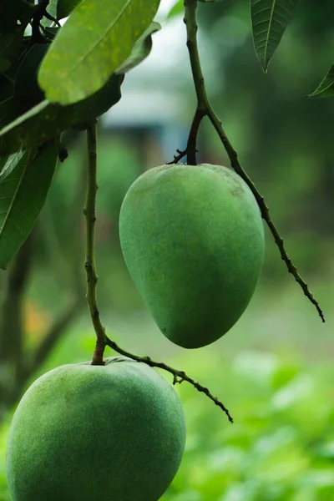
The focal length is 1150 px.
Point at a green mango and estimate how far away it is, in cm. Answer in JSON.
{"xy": [193, 248], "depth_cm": 61.5}
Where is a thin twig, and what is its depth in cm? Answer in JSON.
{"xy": [93, 283], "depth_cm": 66.5}
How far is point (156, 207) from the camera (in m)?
0.632
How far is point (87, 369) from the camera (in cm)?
66.8
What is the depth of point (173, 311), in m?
0.627
